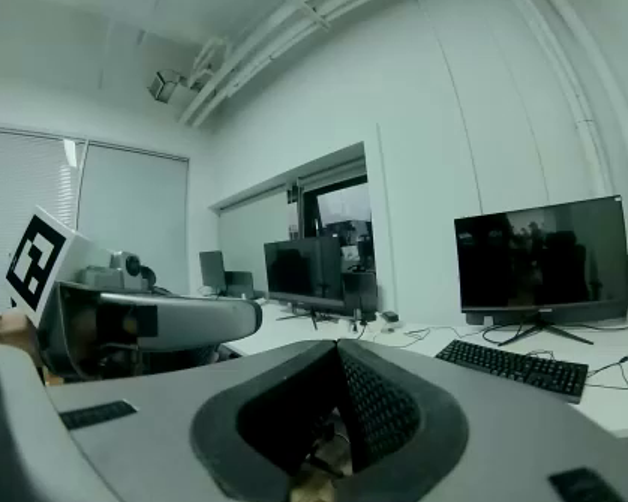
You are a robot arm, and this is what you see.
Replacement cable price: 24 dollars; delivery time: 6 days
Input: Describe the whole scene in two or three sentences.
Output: A grey gripper with dark, angled fingers fills the foreground of a pale, white-walled room. Behind it, a white desk runs along the wall with dark-screened monitors, a black keyboard and loose cables. On the left there is a second grey device with a black-and-white square marker, and pipes run along the wall near the ceiling.
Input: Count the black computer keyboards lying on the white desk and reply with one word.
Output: One
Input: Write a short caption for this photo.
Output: Gripper view of an office workspace
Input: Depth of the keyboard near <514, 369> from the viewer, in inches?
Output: 17.7 inches
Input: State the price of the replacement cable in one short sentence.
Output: The replacement cable costs 24 dollars.
